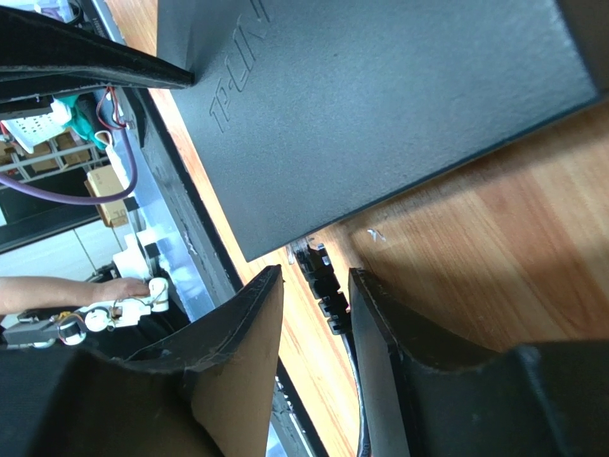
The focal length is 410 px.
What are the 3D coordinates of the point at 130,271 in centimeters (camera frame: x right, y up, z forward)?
(-43.7, -11.0, 105.3)

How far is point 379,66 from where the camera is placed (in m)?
0.065

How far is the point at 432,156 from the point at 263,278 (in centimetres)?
7.8

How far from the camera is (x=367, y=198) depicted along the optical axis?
0.083 m

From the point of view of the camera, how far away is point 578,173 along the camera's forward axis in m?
0.067

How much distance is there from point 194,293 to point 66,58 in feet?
1.691

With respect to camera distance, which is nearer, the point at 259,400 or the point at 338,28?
the point at 338,28

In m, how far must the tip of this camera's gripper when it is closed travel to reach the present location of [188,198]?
0.257

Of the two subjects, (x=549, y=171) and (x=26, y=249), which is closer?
(x=549, y=171)

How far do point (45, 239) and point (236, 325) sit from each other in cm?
469.0

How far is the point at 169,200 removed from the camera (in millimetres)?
458

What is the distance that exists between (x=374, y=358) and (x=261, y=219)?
2.57 inches

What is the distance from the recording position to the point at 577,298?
0.076 metres

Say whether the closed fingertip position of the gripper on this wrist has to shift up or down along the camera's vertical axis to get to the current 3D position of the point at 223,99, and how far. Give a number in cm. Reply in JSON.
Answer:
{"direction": "up", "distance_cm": 5.6}

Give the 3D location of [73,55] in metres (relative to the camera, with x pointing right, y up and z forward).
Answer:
(-0.061, 0.046, 0.110)

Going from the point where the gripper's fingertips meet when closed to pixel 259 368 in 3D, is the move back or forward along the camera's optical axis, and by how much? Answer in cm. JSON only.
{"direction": "back", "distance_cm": 5.8}

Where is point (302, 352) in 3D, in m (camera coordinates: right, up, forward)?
(-0.001, -0.078, 0.259)

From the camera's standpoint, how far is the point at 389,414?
0.075 m

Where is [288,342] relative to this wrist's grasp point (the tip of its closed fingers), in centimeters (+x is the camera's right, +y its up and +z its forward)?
(-1.7, -6.0, 12.8)

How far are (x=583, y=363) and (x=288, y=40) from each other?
0.076m

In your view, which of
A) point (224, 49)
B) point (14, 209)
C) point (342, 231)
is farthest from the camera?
point (14, 209)

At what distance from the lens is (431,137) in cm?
6.1

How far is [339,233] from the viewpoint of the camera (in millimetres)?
153

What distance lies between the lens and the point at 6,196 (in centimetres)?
444.8

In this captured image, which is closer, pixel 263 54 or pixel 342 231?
pixel 263 54

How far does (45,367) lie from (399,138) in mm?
56

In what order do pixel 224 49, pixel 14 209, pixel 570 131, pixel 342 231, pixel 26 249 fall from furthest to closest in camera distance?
pixel 14 209, pixel 26 249, pixel 342 231, pixel 224 49, pixel 570 131
